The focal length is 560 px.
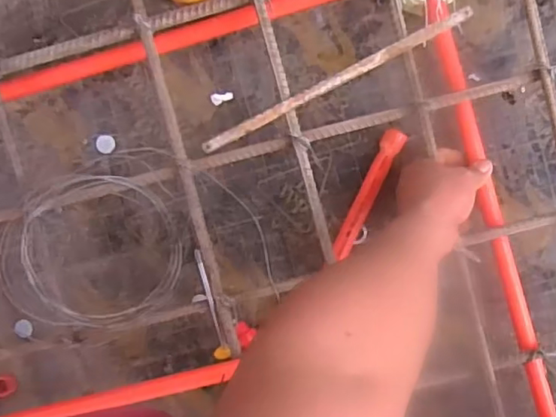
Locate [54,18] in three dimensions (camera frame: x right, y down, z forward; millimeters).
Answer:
(-263, -225, 741)

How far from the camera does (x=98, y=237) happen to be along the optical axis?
727mm

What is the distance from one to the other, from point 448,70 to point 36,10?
0.50m

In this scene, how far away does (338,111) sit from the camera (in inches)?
26.39

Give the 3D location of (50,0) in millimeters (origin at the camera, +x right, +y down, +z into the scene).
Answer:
(-269, -247, 745)

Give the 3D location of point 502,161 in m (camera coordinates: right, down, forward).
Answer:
(0.266, -0.054, 0.640)

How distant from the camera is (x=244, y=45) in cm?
68.7

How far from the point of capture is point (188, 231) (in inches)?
26.12

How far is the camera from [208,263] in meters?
0.63

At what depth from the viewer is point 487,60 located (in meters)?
0.65

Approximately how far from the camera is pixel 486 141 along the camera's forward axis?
640 mm

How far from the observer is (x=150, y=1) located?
693 millimetres

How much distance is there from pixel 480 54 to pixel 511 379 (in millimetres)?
388

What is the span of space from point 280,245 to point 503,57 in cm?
34.6

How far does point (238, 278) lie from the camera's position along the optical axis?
2.297 feet

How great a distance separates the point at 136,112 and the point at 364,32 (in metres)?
0.29
